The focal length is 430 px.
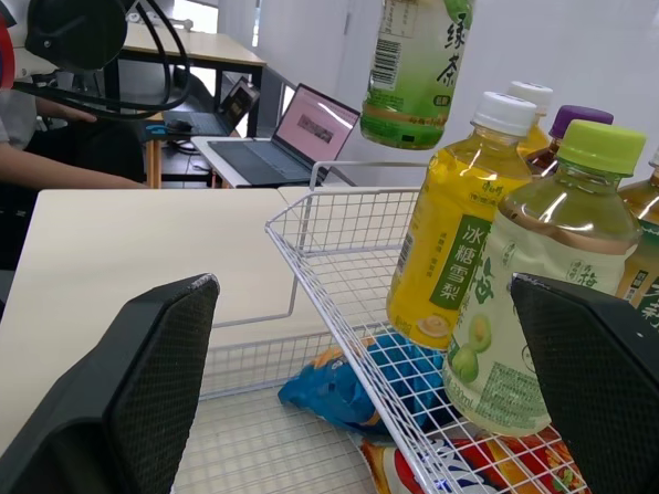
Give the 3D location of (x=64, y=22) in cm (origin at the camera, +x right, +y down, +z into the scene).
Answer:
(-16.3, -13.8, 26.5)

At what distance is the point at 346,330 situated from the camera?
0.252 metres

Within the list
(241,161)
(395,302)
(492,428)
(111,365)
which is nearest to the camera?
(111,365)

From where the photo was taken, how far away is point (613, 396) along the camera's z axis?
0.221 ft

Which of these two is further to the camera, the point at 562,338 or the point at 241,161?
the point at 241,161

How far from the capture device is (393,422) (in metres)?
0.175

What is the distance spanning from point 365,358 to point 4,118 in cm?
105.4

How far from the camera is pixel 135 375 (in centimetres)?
6.2

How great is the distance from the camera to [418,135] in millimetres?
275

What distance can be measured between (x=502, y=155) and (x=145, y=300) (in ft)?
0.648

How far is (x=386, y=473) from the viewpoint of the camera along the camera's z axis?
29.2cm

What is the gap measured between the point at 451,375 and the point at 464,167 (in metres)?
0.108

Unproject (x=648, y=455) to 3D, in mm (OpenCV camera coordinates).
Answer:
(45, 30, 60)

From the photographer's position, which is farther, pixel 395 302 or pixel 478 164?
pixel 395 302

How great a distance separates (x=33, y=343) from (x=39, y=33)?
0.277 m

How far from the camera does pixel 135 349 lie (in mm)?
65

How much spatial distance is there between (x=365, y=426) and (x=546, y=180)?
0.213 meters

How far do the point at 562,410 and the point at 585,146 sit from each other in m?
0.126

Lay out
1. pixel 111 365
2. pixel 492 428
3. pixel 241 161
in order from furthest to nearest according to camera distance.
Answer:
pixel 241 161
pixel 492 428
pixel 111 365

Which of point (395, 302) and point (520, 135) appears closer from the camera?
point (520, 135)

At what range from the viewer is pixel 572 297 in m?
0.079

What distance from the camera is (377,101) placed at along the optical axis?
274 mm

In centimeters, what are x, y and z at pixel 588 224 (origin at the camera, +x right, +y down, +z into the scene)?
(10.2, -0.9, 16.8)
